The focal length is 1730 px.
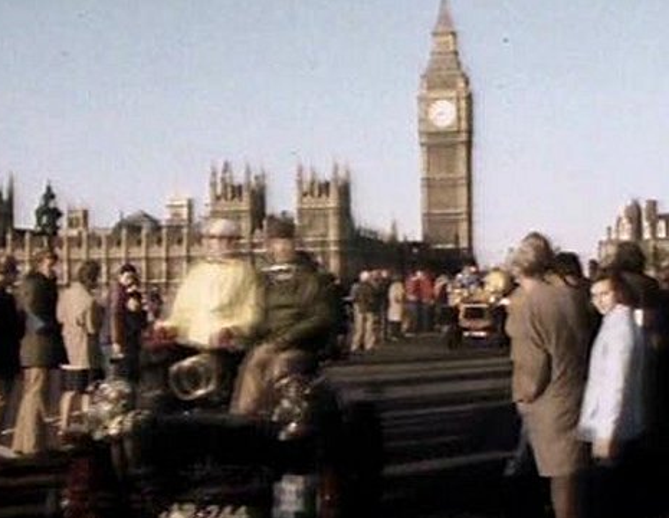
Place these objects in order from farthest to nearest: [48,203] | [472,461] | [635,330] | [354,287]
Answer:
[48,203] > [354,287] > [472,461] > [635,330]

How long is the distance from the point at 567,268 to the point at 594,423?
2.51m

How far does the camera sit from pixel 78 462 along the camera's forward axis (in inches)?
311

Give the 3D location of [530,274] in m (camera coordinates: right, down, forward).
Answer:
(0.93, 0.07, 8.21)

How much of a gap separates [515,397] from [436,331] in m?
35.4

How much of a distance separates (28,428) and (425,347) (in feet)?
66.5

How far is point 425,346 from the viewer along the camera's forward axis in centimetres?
3315

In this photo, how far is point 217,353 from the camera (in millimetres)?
8288

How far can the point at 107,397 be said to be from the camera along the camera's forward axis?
8016 millimetres

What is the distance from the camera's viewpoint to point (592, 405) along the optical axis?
25.1 ft

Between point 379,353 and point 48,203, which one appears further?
point 48,203

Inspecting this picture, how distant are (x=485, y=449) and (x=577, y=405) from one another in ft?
16.1

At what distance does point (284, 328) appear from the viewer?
8.33 metres

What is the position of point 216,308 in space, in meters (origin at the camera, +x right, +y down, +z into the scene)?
(-0.57, 0.24, 8.42)

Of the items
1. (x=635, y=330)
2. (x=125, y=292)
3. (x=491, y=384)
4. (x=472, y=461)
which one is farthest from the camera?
(x=491, y=384)

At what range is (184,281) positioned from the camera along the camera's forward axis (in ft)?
28.4

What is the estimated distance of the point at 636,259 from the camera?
9.42 metres

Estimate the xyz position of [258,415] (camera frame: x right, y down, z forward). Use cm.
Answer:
(-35, 72, 800)

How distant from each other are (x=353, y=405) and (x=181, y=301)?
97 centimetres

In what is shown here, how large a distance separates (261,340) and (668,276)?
4.57 meters

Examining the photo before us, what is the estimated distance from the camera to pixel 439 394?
60.2 ft

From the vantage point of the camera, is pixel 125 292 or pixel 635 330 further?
pixel 125 292
